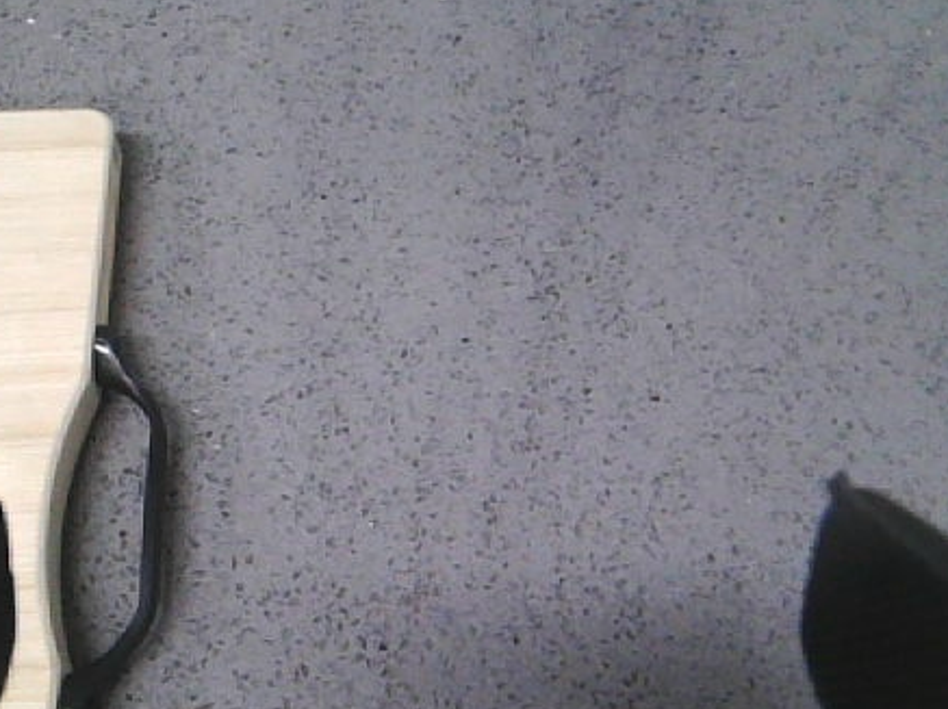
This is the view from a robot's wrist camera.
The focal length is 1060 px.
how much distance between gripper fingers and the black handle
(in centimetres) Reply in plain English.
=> I'd put it at 17.5 centimetres.
